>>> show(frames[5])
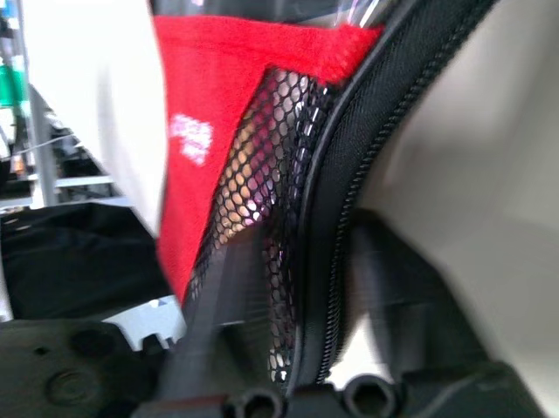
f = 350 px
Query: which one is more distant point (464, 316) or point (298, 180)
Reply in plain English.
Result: Of point (464, 316) and point (298, 180), the one sitting further away is point (298, 180).
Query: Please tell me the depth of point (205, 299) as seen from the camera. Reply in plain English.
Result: Seen from the camera, point (205, 299) lies at a depth of 0.068 meters.
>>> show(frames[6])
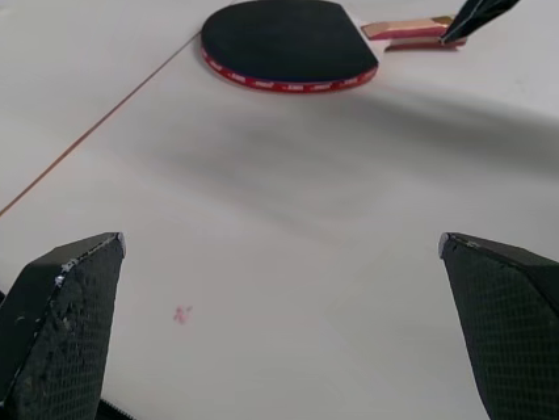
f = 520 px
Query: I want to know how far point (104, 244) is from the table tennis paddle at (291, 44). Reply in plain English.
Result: Point (104, 244) and the table tennis paddle at (291, 44) sit about 0.396 meters from each other.
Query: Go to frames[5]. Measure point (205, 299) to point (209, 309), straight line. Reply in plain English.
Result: Point (205, 299) and point (209, 309) are 0.003 meters apart.
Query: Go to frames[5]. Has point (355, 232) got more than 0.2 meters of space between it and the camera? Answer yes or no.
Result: No.
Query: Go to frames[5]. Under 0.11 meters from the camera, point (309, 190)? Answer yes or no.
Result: Yes.
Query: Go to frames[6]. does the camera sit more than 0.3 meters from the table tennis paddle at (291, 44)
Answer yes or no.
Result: Yes.
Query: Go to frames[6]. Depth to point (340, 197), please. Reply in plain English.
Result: Point (340, 197) sits 0.339 meters from the camera.
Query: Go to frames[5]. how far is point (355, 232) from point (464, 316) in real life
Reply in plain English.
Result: The actual distance between point (464, 316) and point (355, 232) is close to 0.027 meters.
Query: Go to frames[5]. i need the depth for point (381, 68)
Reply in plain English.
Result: Point (381, 68) sits 0.068 meters from the camera.
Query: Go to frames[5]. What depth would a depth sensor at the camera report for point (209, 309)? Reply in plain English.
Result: The distance between the lens and point (209, 309) is 0.066 meters.
